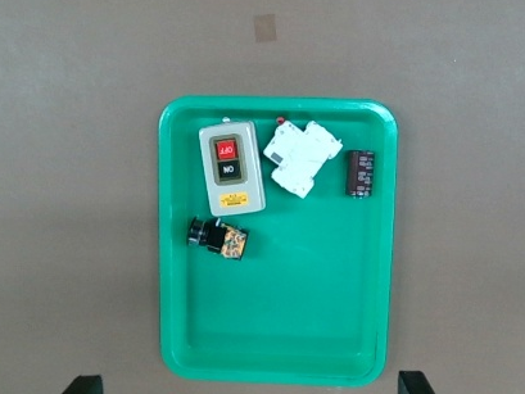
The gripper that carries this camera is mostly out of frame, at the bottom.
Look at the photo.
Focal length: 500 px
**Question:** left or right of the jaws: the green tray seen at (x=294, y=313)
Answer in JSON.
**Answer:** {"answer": "right"}

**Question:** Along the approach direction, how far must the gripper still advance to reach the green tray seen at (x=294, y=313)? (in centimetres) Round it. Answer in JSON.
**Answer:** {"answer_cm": 43}

